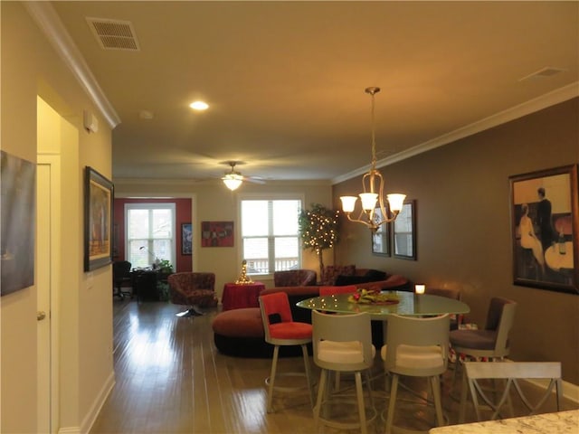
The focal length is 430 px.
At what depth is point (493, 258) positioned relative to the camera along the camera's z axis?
4.66 metres

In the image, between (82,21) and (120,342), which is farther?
(120,342)

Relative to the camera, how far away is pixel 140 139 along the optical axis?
5.35 meters

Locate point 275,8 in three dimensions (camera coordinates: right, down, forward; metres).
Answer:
(-0.07, -1.09, 2.26)

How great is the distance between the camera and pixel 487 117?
14.9 ft

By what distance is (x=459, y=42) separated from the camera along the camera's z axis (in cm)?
270

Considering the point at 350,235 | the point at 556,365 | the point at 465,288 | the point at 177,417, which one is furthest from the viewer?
the point at 350,235

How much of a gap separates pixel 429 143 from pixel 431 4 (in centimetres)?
371

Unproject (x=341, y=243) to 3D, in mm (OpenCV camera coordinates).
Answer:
(1119, 574, 9305)

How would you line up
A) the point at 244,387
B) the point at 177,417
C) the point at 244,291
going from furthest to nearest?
1. the point at 244,291
2. the point at 244,387
3. the point at 177,417

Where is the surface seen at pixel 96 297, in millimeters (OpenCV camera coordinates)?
(-1622, 672, 3631)

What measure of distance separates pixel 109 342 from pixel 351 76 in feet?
10.6

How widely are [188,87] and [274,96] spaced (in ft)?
2.37

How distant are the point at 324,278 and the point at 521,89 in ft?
18.9

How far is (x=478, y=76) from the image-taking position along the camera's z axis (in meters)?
3.31

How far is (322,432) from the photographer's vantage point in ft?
10.5

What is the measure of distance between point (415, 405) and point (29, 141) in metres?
3.43

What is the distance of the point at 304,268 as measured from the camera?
988 centimetres

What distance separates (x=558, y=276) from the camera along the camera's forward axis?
3.79 m

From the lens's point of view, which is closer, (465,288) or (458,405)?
(458,405)

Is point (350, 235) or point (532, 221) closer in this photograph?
point (532, 221)

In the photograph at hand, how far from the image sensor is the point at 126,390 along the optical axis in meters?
4.12

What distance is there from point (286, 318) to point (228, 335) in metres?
1.38
